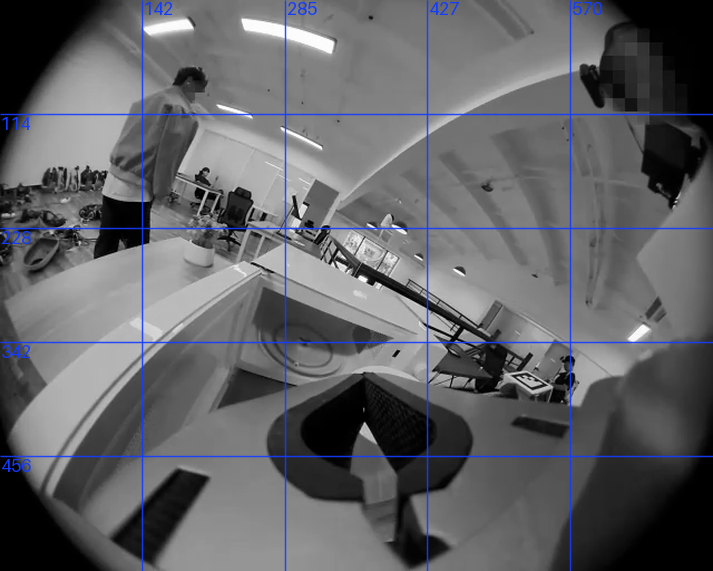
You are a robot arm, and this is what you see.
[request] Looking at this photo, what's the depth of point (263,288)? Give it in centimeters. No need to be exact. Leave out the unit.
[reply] 25
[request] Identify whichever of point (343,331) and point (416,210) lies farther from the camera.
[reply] point (416,210)
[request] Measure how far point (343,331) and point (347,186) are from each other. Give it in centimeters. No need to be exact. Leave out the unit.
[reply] 532
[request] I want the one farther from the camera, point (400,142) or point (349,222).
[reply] point (349,222)
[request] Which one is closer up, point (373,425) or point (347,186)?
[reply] point (373,425)
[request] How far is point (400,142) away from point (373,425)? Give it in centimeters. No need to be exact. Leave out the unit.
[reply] 390
